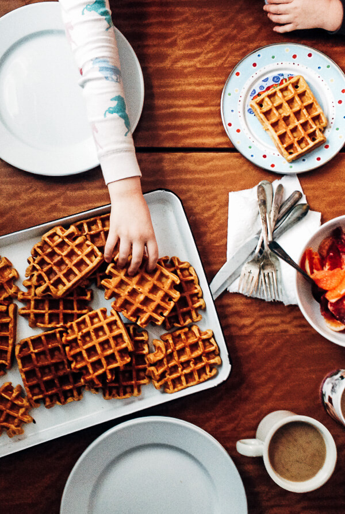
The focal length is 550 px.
1. Estimate the camera's range to the square waffle located at (291, 118). Reply in plain English.
About 0.818 metres from the camera.
2. Need depth of the white cloth napkin located at (252, 225) from the camera. Reply in plain English.
Roughly 0.833 metres.
3. What distance separates the square waffle located at (291, 118) from the spot at (164, 183)? Reply in plain English.
They're about 0.210 metres apart.
4. Please tell me the depth of the knife located at (250, 250) as seen from the camera. Reply in plain English.
Its depth is about 0.826 metres.
5. Give the depth of the fork located at (268, 257) relative to the camera. Reply in plain English.
I'd estimate 0.821 metres.
6. Where along the depth axis is the coffee mug located at (293, 451), counting from the camera? Reply in plain English.
Somewhere near 0.770 metres.
7. What depth would a depth sensor at the camera report for the spot at (167, 131)? Reply in plain English.
0.835 metres from the camera.
8. Tell me the distance between the camera and the spot at (164, 183). Reply in plain English.
Close to 0.836 metres.
